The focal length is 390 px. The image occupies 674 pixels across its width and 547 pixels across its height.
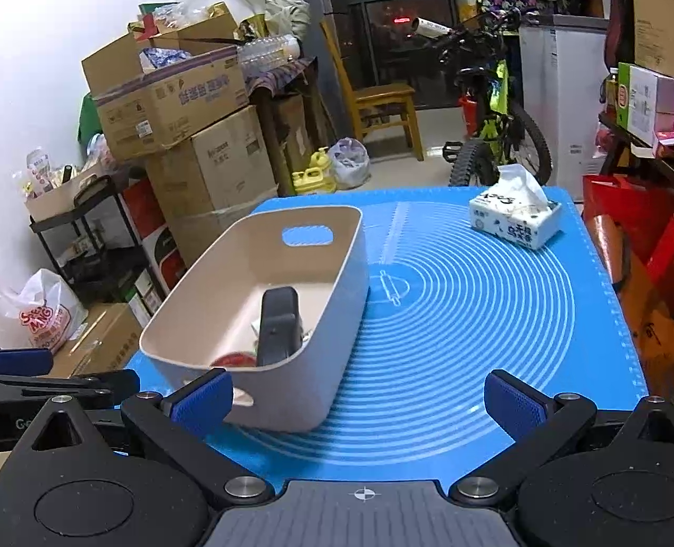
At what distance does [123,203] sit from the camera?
3.892 ft

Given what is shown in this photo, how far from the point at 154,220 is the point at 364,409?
118.8 centimetres

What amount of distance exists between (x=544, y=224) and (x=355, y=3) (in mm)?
3071

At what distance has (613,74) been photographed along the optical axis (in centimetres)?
97.8

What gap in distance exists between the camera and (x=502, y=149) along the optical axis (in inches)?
41.41

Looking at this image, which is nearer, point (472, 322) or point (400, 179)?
point (472, 322)

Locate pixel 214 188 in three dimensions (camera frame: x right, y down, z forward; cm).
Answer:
(-39.4, -27.2, 120.4)

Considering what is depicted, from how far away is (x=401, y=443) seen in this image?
1.168 ft

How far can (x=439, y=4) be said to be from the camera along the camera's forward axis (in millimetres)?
2621

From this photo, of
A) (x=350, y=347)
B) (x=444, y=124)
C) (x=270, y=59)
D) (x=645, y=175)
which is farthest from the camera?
(x=444, y=124)

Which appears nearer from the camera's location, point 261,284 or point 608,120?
point 261,284

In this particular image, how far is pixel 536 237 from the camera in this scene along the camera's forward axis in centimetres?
54.3

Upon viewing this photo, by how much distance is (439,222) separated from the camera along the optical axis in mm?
691

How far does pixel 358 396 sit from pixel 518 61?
6.561 feet

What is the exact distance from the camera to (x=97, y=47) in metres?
1.345

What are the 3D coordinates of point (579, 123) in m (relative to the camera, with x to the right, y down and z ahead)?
(0.965, -0.620, 1.294)

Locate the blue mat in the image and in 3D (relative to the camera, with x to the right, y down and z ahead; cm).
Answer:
(472,313), at (17.4, 5.1, 48.6)

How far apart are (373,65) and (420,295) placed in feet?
10.155
